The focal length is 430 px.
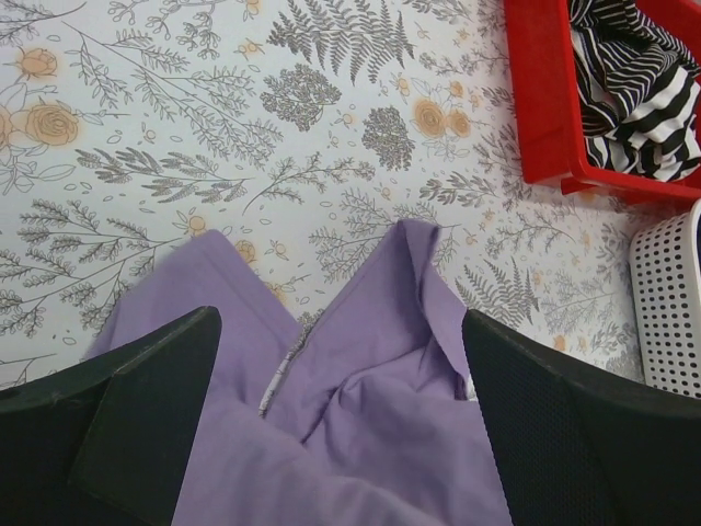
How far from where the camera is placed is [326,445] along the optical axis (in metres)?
0.32

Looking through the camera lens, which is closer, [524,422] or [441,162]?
[524,422]

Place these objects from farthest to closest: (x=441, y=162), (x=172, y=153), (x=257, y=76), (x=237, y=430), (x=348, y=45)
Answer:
(x=441, y=162) > (x=348, y=45) > (x=257, y=76) > (x=172, y=153) > (x=237, y=430)

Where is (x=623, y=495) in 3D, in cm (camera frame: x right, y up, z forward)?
(4.3, -3.5, 6.5)

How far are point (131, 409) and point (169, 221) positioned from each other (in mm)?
223

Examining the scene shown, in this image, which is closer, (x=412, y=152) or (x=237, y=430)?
(x=237, y=430)

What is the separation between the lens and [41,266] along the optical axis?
0.25 m

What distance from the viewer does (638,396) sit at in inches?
2.94

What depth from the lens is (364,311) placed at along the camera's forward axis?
0.36m

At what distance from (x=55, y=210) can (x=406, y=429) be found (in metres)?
0.28

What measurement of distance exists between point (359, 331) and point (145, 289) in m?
0.17

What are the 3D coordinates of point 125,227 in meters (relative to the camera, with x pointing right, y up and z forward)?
(-0.141, 0.026, 0.278)

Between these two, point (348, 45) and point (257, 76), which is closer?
point (257, 76)

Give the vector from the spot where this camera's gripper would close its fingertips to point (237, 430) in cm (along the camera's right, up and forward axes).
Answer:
(-6.5, -8.5, 12.2)

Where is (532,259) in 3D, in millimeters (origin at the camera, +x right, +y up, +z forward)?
(213, 9, 478)

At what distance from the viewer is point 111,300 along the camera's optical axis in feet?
0.88

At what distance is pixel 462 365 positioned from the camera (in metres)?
0.38

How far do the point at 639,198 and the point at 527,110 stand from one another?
0.710ft

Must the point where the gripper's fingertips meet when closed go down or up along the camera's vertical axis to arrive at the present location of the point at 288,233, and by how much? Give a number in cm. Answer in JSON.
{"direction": "up", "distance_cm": 4.4}

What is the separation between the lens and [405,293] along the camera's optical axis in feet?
1.25

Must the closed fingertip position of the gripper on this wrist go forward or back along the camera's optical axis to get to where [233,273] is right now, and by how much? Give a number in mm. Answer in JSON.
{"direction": "forward", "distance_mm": 158}

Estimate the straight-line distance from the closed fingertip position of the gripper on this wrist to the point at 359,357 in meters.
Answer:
0.21

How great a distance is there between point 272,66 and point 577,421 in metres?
0.34

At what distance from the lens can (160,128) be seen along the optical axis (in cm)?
29.6

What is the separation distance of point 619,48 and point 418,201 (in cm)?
34.9

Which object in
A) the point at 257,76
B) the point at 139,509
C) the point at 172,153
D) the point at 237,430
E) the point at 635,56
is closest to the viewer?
the point at 139,509

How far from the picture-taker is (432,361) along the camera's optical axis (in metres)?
0.37
